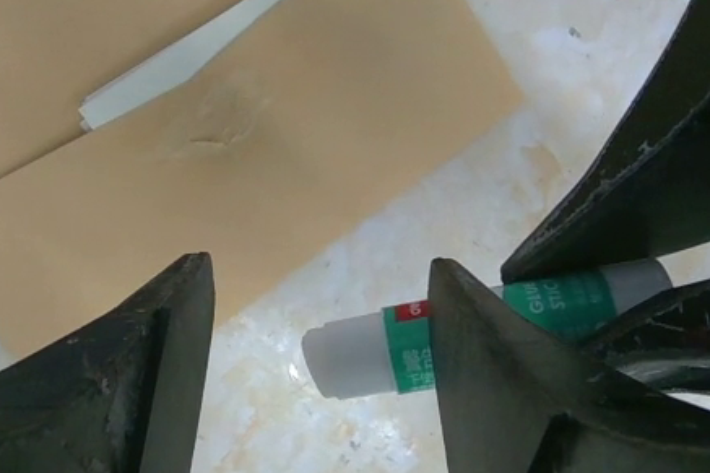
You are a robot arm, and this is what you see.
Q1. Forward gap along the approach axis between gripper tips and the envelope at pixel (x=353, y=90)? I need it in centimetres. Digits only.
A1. 12.6

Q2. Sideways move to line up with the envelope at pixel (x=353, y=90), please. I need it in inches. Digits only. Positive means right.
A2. +0.6

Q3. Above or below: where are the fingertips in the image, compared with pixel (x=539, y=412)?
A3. above

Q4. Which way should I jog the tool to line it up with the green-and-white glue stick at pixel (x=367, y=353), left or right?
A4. right

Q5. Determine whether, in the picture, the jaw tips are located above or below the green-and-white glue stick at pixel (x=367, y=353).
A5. above

